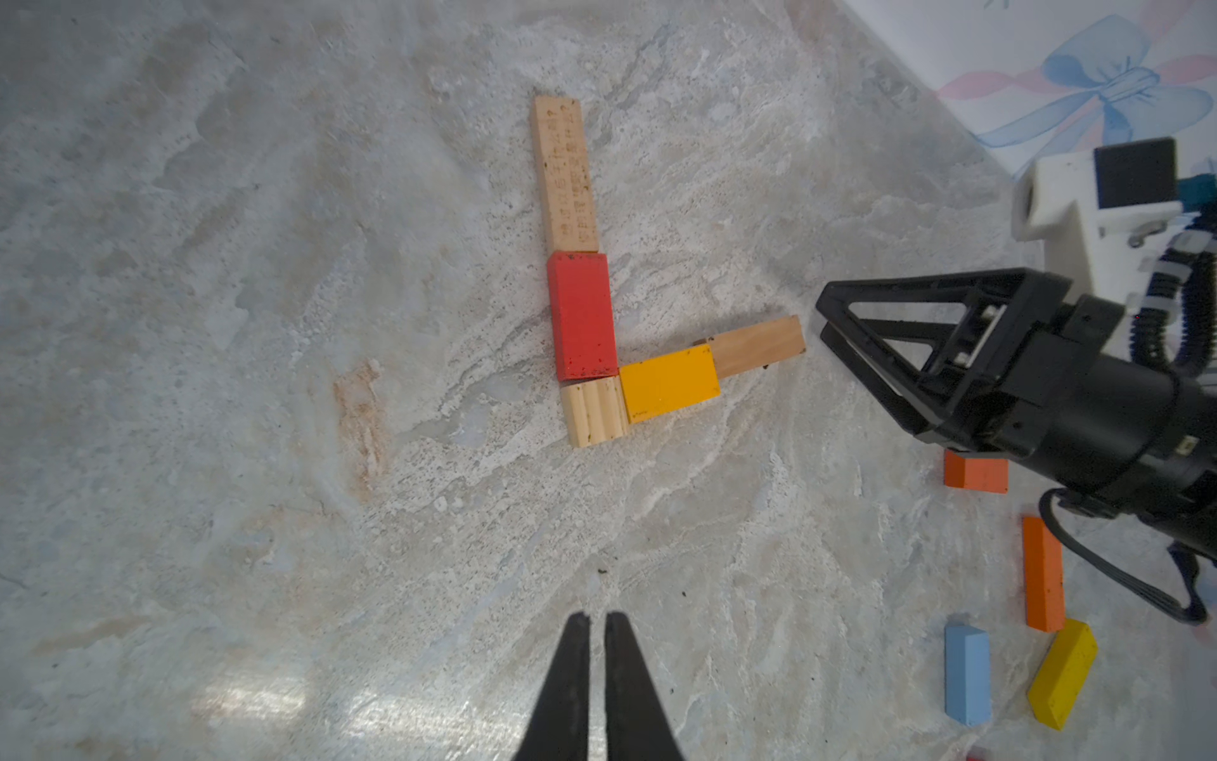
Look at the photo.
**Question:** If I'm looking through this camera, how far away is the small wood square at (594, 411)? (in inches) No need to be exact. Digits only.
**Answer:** 8

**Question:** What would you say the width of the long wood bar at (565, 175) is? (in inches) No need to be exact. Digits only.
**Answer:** 1

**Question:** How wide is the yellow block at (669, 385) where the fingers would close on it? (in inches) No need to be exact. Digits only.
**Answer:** 1

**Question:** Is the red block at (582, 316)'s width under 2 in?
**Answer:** Yes

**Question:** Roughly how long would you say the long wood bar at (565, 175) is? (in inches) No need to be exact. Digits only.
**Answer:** 3

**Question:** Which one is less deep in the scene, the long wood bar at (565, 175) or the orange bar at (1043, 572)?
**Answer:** long wood bar

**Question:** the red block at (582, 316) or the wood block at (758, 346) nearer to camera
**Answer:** red block

